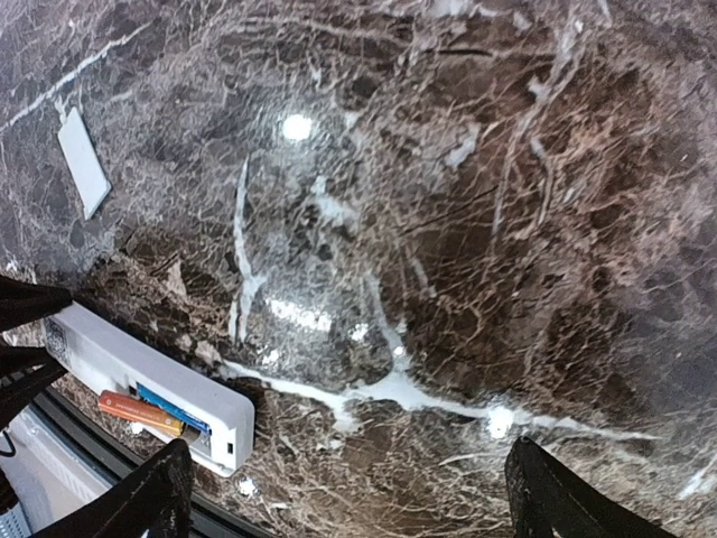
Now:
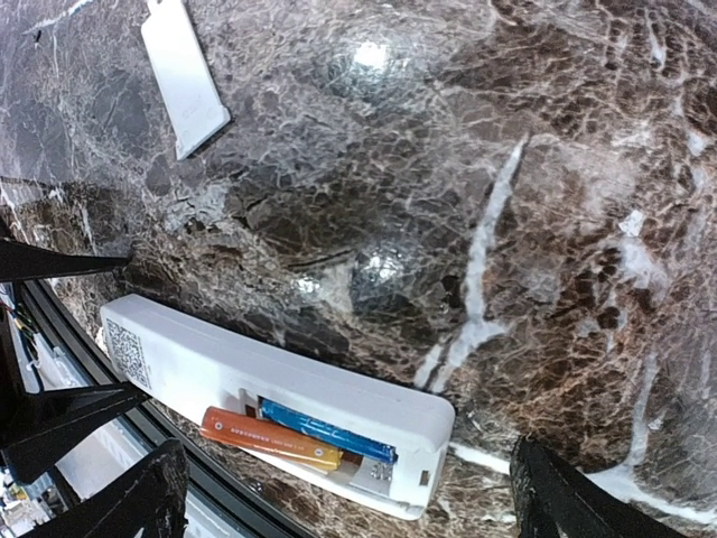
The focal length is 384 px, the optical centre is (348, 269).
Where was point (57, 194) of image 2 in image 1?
[12, 265]
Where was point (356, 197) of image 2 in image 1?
[175, 219]
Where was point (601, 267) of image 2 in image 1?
[307, 219]
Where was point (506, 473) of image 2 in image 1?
[311, 397]
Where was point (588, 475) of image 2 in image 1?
[370, 387]
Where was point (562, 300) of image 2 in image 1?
[291, 249]
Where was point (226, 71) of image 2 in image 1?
[107, 157]
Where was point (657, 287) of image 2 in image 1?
[350, 221]
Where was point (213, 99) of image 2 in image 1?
[101, 176]
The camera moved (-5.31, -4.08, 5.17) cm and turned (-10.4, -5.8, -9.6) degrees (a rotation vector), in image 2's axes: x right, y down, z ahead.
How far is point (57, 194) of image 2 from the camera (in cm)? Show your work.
In image 1: (12, 265)
Lens distortion: too large to triangulate
Estimated depth ≈ 18.7 cm
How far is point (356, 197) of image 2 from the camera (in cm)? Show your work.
In image 1: (175, 219)
Lens distortion: too large to triangulate
Estimated depth ≈ 9.8 cm
